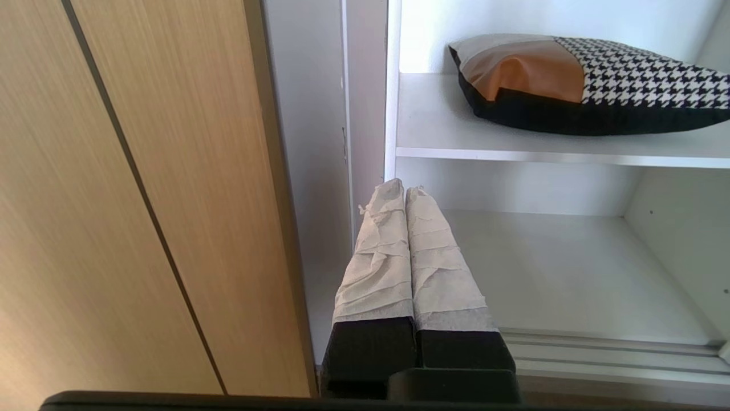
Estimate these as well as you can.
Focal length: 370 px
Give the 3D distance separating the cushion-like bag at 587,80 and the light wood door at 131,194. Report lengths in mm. 674
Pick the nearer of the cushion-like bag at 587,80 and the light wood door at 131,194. light wood door
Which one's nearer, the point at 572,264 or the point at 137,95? point at 137,95
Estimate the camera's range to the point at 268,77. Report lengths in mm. 364
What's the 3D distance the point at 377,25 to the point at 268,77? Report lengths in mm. 155
